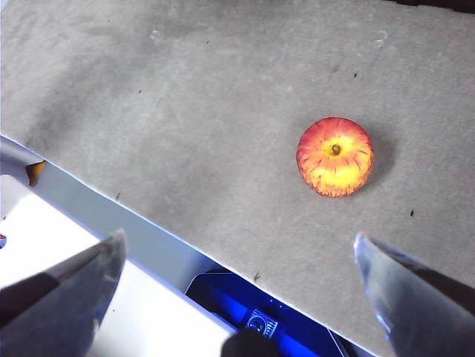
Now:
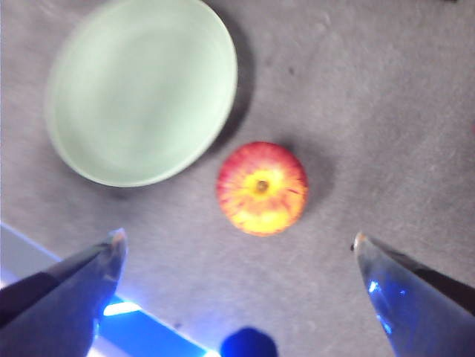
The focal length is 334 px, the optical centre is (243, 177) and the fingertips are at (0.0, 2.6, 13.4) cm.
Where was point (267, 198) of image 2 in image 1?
[341, 157]
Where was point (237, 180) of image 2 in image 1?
[316, 143]
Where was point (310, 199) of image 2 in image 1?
[373, 174]
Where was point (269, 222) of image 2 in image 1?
[343, 176]
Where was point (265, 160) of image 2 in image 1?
[339, 129]
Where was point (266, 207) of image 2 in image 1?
[340, 163]
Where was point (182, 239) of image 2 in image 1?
[262, 208]
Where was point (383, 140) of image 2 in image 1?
[436, 126]
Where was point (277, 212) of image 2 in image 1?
[349, 167]
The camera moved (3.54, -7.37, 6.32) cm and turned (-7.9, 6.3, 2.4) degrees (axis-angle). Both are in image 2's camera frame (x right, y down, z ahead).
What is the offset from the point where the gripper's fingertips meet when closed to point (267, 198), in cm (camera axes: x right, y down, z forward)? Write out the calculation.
Match in image 1: (341, 157)
Lens distortion: small
With the camera's turn undone = (341, 157) rotated by (7.9, -6.3, -2.4) degrees = (302, 108)
Shift in y = 108 - 198 = -90 px
Pixels from centre = 108 - 177 = -69 px
Depth = (focal length * move down - pixels from centre * move ahead) / shift = (334 * (-7.37) - (-69) * 6.32) / (-90) = (-2461.58 - (-436.08)) / (-90) = -2025.5 / (-90) = 22.5 cm
Right of the camera = (x - centre x) * depth / focal length = (267 - 243) * 22.5 / 334 = 1.6 cm
Down from the camera = (y - centre y) * depth / focal length = (198 - 177) * 22.5 / 334 = 1.4 cm
Offset = (right, down, depth) - fingertips = (1.6, 1.4, 22.5) - (0.0, 2.6, 13.4) = (1.6, -1.2, 9.1) cm
Between the fingers? no
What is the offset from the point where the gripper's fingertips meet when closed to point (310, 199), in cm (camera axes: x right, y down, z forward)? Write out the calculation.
Match in image 1: (373, 174)
Lens distortion: small
With the camera's turn undone = (373, 174) rotated by (7.9, -6.3, -2.4) degrees = (332, 124)
Shift in y = 124 - 199 = -75 px
Pixels from centre = 124 - 177 = -53 px
Depth = (focal length * move down - pixels from centre * move ahead) / shift = (334 * (-7.37) - (-53) * 6.32) / (-75) = (-2461.58 - (-334.96)) / (-75) = -2126.62 / (-75) = 28.4 cm
Right of the camera = (x - centre x) * depth / focal length = (310 - 243) * 28.4 / 334 = 5.7 cm
Down from the camera = (y - centre y) * depth / focal length = (199 - 177) * 28.4 / 334 = 1.9 cm
Offset = (right, down, depth) - fingertips = (5.7, 1.9, 28.4) - (0.0, 2.6, 13.4) = (5.7, -0.7, 15.0) cm
Between the fingers? no
